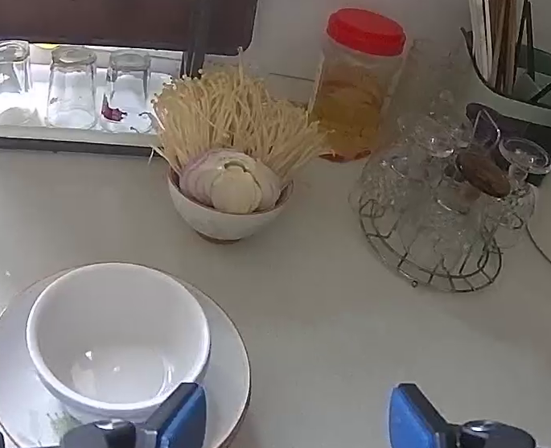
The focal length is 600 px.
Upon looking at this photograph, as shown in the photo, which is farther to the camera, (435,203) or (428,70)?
(428,70)

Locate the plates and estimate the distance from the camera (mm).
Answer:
(230, 364), 419 mm

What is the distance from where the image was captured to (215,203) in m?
0.521

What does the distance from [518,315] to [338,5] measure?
0.425 m

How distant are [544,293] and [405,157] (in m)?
0.236

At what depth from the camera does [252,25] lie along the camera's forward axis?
65.9 cm

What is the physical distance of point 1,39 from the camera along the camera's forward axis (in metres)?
0.616

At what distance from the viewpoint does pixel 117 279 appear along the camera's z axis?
1.364ft

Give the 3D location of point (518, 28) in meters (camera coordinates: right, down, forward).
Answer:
(0.297, -0.246, 0.676)

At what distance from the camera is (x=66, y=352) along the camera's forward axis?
0.397 metres

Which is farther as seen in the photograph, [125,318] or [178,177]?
[178,177]

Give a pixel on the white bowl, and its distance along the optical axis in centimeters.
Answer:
[117,338], 43.1 centimeters

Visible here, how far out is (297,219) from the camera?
0.635m

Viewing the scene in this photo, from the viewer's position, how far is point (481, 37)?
25.43 inches

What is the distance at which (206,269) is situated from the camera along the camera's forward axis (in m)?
0.551

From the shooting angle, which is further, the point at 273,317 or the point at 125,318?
the point at 273,317

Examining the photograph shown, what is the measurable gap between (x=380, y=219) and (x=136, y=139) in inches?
11.01

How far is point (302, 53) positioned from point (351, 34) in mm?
114

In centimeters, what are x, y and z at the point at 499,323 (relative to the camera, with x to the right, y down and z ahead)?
(22.8, 10.0, 58.1)
